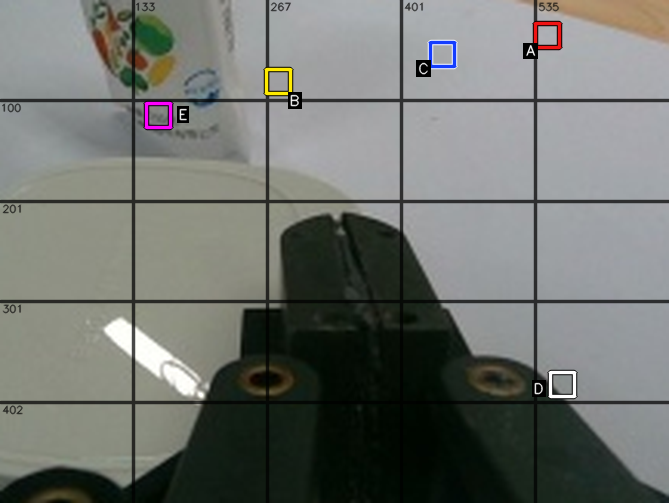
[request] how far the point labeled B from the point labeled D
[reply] around 22.4 cm
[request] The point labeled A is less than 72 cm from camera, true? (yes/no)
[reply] yes
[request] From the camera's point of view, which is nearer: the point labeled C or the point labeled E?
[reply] the point labeled E
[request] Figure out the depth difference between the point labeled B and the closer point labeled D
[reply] around 13.7 cm
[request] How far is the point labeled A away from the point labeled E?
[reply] around 22.8 cm
